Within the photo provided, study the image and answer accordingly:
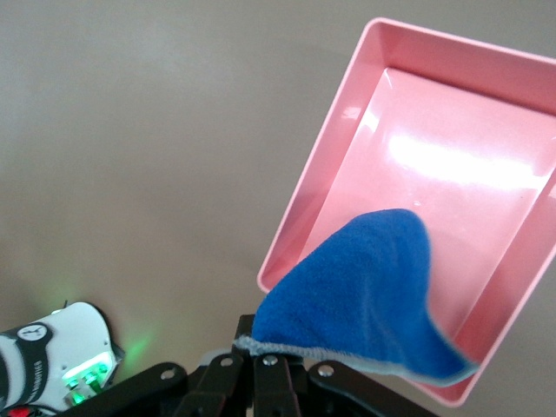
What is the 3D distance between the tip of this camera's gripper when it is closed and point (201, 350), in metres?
0.45

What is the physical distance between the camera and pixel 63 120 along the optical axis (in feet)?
2.27

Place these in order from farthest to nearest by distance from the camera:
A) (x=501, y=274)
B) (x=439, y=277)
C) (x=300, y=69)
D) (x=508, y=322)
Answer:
(x=300, y=69)
(x=439, y=277)
(x=501, y=274)
(x=508, y=322)

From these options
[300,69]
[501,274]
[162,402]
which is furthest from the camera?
[300,69]

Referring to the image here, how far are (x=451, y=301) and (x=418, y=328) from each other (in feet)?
0.41

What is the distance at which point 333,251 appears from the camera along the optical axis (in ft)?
0.56

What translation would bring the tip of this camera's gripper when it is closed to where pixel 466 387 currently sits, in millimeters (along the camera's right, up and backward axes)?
(186, -107, -149)

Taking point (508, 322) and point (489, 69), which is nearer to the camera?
point (508, 322)

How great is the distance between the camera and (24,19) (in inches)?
28.91

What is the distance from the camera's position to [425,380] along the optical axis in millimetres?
228

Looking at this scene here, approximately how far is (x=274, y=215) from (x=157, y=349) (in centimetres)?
33.8

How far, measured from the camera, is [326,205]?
0.47 m

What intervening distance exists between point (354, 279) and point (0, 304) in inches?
38.10

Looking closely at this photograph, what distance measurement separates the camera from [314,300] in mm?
146

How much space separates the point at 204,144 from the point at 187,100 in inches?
3.33

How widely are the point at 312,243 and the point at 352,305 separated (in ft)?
1.08

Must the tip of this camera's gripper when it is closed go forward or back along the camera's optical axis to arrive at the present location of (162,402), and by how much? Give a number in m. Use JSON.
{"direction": "back", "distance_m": 0.061}

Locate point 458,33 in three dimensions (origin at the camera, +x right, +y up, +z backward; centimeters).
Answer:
(21.4, 21.3, -40.1)

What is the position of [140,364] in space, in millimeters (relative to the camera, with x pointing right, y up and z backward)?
(-260, -288, -620)

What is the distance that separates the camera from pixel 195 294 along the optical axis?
0.57 meters

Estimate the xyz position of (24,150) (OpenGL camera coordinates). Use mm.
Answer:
(-572, 133, -746)

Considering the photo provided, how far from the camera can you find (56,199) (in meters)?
0.70

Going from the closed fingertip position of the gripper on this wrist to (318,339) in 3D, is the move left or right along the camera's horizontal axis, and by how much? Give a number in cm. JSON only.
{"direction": "right", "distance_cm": 2.6}

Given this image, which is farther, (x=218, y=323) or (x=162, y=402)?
(x=218, y=323)

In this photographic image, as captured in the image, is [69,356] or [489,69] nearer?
[489,69]

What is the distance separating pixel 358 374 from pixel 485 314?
0.33 meters

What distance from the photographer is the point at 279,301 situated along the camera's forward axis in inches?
5.61
